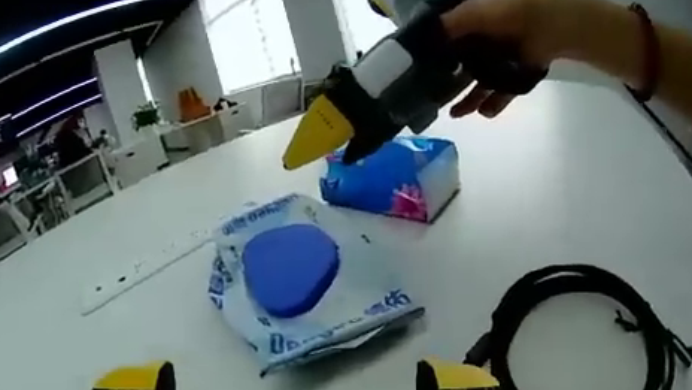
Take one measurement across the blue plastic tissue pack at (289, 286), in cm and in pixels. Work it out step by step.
Physical size ≈ 12.5 cm
Opposite edges: (227, 321), (370, 241)
Size in the image = sqrt((370 - 227)^2 + (321 - 241)^2) = 164 px
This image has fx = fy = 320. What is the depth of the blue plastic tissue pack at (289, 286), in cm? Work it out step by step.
Depth = focal length * physical size / size in the image = 320 * 12.5 / 164 = 24.4 cm
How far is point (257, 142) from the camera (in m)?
0.855
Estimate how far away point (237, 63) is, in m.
3.731
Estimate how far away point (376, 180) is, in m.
0.315
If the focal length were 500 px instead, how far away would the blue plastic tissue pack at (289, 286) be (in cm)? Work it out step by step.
Depth = focal length * physical size / size in the image = 500 * 12.5 / 164 = 38.1 cm
